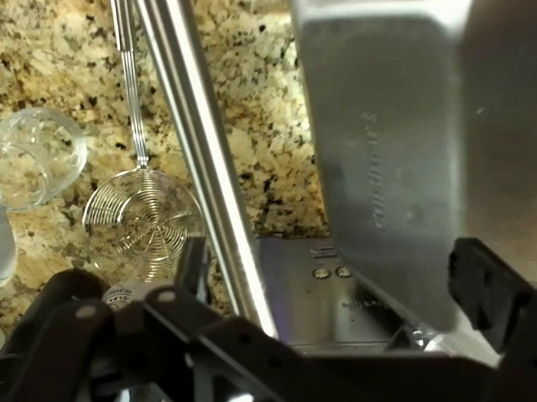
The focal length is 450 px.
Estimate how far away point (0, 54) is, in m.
0.46
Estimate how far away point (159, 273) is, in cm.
53.3
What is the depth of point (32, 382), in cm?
8.6
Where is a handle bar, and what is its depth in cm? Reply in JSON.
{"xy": [204, 150], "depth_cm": 16.1}
